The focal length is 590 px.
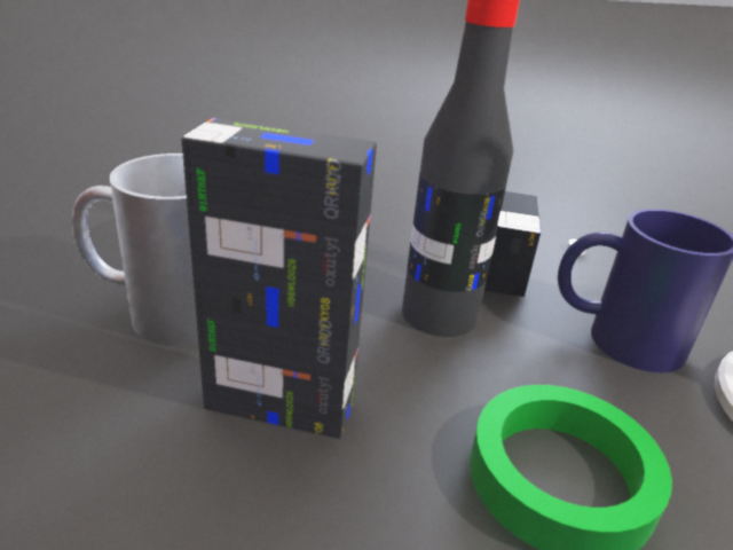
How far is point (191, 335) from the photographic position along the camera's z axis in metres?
0.407

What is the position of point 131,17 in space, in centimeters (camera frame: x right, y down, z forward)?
(-59.3, -64.8, 149.8)

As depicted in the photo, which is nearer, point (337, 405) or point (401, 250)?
point (337, 405)

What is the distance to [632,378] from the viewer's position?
16.47 inches

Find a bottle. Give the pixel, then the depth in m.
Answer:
[463,180], 0.380 m

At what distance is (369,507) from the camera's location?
1.017 feet

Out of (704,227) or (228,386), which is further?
(704,227)

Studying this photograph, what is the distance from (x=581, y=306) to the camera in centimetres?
44.8

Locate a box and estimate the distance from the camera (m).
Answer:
(278,268), 0.298 m

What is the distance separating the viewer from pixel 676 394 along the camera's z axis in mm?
407

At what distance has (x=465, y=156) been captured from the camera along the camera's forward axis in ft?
1.221

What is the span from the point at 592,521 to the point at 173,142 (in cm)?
65.1

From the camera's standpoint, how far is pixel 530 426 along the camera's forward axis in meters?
0.366

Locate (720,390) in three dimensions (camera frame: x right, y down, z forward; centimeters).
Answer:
(23.9, 7.7, 40.0)

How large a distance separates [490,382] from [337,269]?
0.167 m

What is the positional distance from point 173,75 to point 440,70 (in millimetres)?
541

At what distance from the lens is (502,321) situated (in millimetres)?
467

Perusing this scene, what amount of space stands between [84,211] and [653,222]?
40.4 cm

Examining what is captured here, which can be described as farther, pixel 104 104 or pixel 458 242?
pixel 104 104
